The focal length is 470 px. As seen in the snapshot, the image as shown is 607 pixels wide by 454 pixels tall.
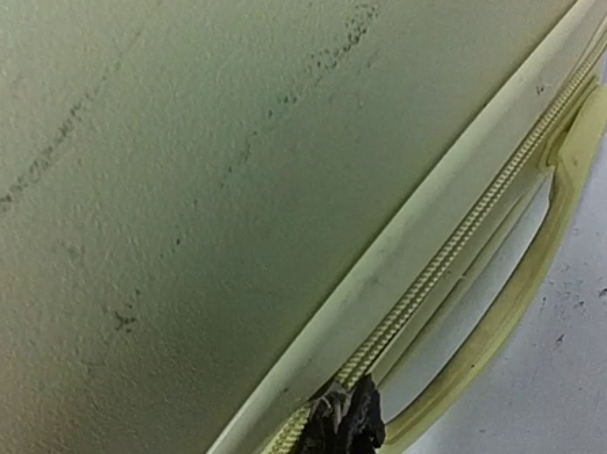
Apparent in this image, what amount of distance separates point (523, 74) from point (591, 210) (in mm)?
162

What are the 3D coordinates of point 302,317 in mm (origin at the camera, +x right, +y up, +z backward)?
(0, -15, -79)

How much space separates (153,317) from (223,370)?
0.017m

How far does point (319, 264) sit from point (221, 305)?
0.058 ft

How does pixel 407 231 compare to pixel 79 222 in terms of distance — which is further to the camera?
pixel 407 231

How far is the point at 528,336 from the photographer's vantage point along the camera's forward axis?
203 millimetres

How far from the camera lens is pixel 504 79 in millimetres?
92

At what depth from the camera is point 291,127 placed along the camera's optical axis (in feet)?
0.215

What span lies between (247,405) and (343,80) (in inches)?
2.22

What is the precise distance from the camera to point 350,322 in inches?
3.38

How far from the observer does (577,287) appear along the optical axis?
0.203 meters

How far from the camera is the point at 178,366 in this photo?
0.219ft

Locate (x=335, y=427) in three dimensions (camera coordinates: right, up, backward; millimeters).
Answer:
(6, -39, -85)

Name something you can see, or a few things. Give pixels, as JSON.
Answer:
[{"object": "side handle", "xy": [547, 231]}, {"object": "zipper", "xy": [477, 218]}]

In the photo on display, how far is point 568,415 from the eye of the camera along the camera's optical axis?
0.179 meters

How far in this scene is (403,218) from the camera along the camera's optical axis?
0.277 feet

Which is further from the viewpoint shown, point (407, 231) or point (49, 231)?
point (407, 231)

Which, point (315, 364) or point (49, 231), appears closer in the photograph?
point (49, 231)
